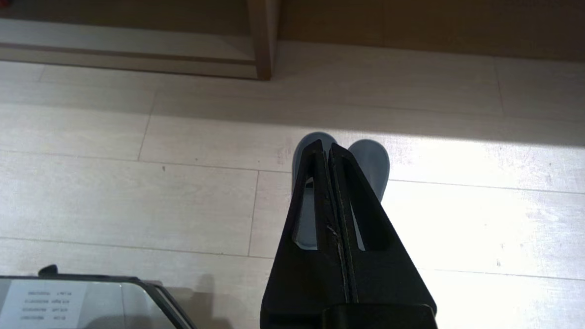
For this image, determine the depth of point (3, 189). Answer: about 0.731 meters
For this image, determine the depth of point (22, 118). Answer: about 0.793 meters
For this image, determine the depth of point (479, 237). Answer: about 0.697 meters
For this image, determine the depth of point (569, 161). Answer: about 0.757 meters
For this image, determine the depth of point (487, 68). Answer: about 0.850 meters
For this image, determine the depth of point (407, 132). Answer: about 0.786 meters
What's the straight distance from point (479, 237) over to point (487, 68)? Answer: about 0.471 meters
